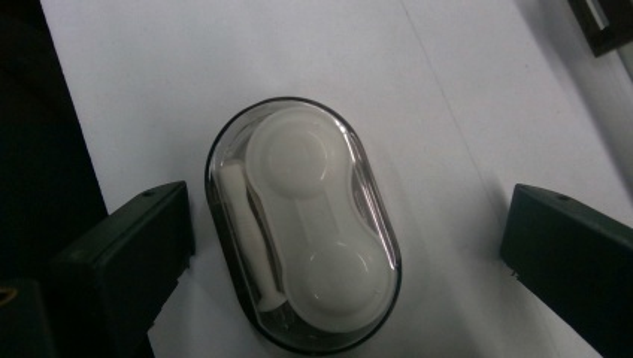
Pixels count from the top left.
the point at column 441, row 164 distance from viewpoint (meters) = 0.10
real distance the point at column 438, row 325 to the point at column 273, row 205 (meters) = 0.06
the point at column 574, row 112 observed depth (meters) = 0.10
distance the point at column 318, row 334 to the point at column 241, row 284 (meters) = 0.02
